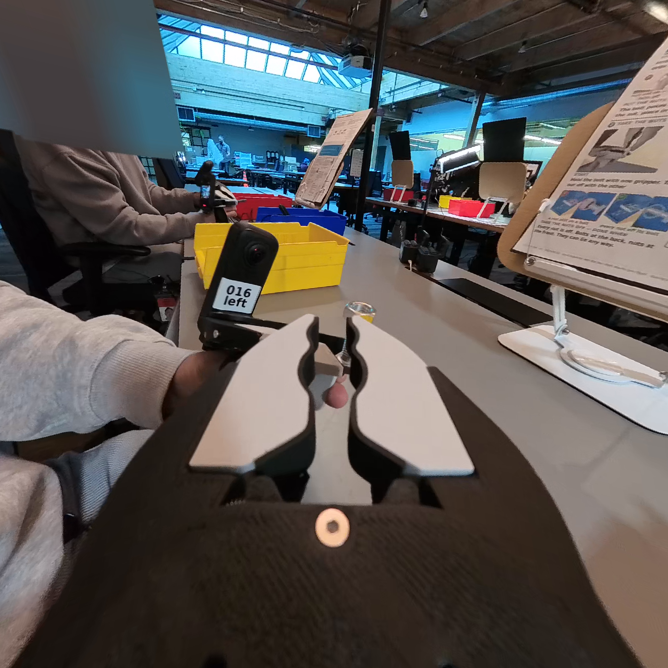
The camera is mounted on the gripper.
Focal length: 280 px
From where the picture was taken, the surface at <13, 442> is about 0.31 metres away.
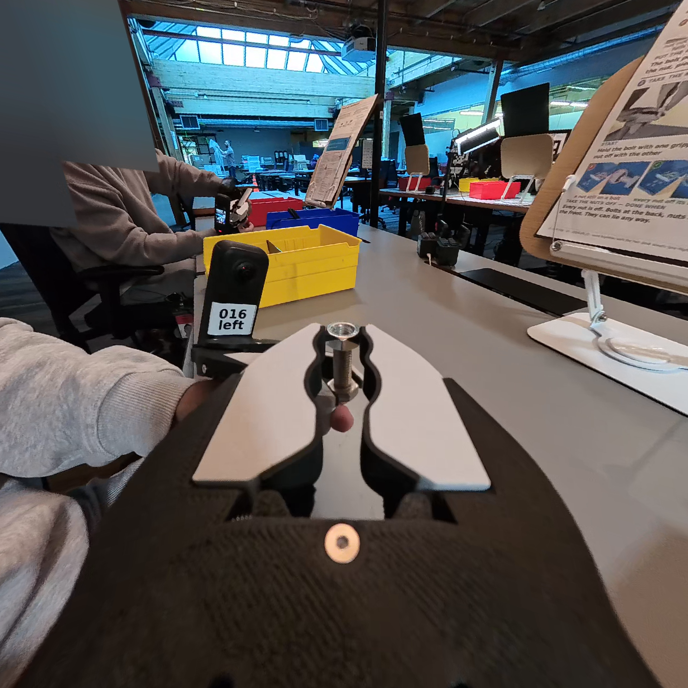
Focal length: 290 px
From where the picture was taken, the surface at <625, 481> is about 0.25 metres away.
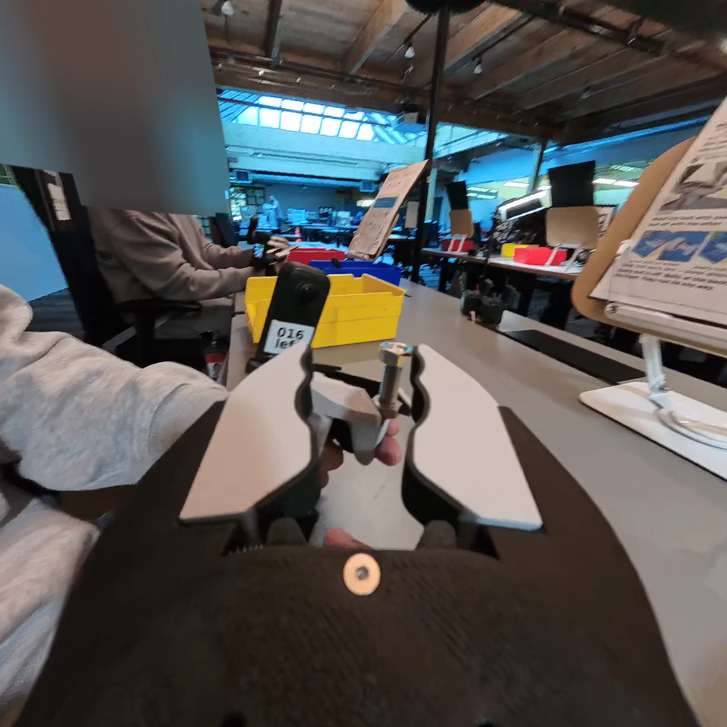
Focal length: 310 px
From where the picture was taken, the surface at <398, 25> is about 4.21 metres away.
